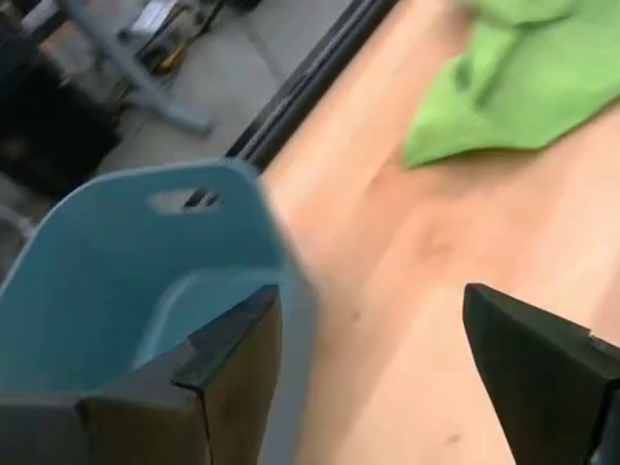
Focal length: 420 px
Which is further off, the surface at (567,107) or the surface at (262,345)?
The surface at (567,107) lies farther out.
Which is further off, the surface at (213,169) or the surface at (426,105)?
The surface at (426,105) lies farther out.
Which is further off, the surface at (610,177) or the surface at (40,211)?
The surface at (40,211) lies farther out.
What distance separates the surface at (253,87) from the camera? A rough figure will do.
The surface at (253,87) sits about 2009 mm away.
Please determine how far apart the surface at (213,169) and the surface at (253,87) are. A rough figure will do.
Around 1855 mm, point to point.
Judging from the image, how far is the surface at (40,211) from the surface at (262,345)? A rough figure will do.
About 2449 mm.
